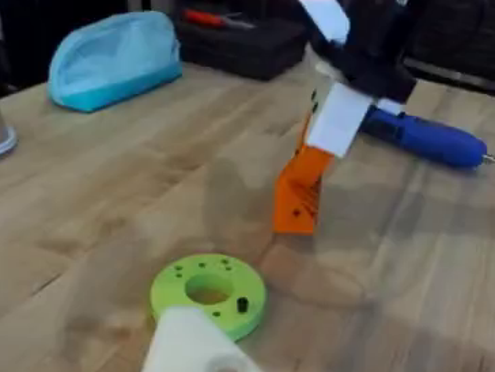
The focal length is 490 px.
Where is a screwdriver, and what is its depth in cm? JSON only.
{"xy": [434, 141], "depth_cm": 61.7}
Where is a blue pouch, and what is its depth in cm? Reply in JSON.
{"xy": [117, 56], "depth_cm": 67.5}
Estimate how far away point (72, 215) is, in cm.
47.3
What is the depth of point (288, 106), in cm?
73.8
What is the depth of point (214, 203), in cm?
51.5
